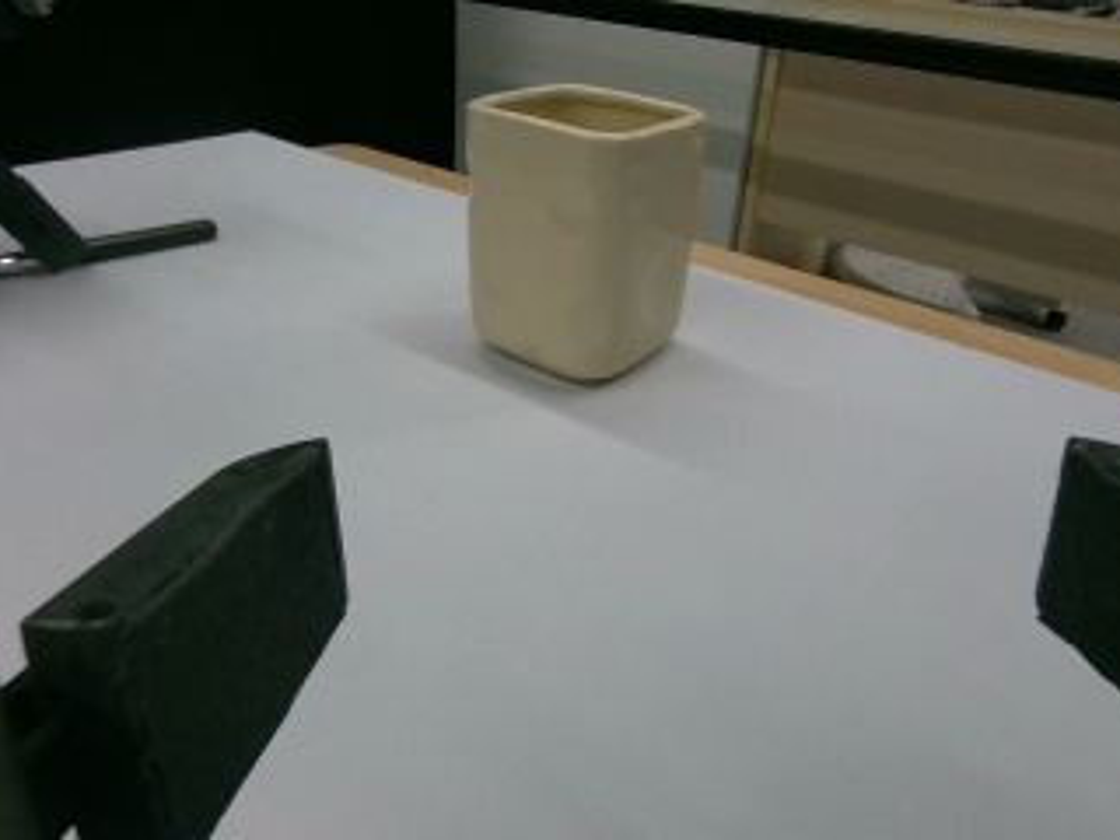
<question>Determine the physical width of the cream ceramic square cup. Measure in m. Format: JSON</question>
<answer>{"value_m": 0.096}</answer>
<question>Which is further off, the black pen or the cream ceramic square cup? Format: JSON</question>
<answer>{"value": "black pen"}</answer>
